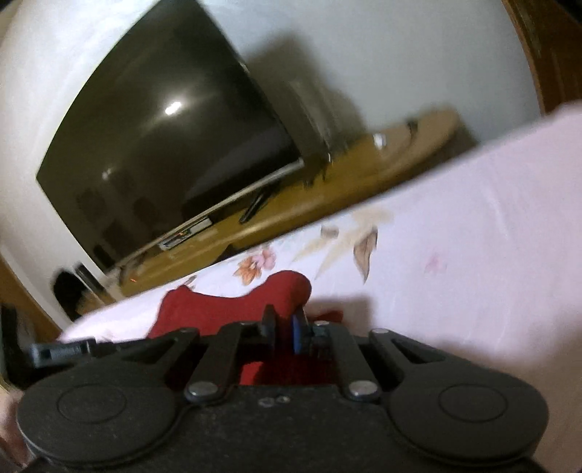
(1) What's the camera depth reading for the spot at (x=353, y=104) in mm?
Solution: 921 mm
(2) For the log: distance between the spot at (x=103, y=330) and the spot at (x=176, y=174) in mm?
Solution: 561 mm
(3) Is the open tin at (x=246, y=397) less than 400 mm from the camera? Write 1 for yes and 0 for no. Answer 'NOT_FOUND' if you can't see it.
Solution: NOT_FOUND
